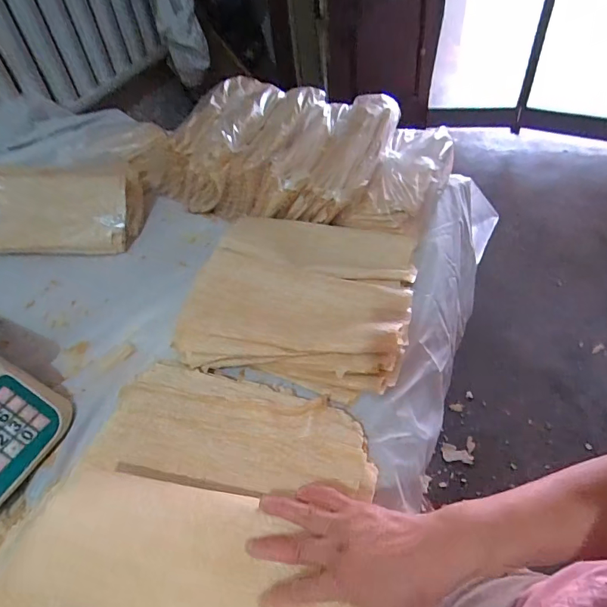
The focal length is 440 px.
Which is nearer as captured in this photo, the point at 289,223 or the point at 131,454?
the point at 131,454

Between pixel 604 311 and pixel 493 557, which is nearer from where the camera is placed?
pixel 493 557

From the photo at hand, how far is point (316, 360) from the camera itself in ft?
1.836

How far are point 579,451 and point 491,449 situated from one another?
225mm

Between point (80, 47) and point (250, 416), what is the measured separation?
50.58 inches

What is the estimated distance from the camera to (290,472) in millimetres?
453

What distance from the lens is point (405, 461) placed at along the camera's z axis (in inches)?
20.26

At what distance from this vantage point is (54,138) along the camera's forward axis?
3.715 ft

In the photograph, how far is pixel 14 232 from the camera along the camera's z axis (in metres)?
0.767

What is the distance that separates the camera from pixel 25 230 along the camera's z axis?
0.766m

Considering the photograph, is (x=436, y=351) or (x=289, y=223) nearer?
(x=436, y=351)

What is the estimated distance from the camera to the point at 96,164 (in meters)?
0.809

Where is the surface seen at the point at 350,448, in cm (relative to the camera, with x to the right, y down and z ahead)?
(5.0, 15.2, 46.1)

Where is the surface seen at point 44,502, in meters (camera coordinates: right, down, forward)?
(-0.279, 0.215, 0.471)

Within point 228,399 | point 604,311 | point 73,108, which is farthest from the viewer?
point 604,311

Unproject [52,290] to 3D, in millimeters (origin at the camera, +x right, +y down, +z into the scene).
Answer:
(-420, -21, 731)

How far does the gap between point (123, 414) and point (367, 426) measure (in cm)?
29.0

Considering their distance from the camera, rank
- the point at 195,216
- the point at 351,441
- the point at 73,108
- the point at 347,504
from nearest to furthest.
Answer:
the point at 347,504 < the point at 351,441 < the point at 195,216 < the point at 73,108

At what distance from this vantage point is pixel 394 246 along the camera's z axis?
684mm

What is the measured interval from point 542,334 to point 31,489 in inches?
51.56

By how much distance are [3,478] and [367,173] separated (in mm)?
633

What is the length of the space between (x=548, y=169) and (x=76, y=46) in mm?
1782

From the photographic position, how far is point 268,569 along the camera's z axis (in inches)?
14.58
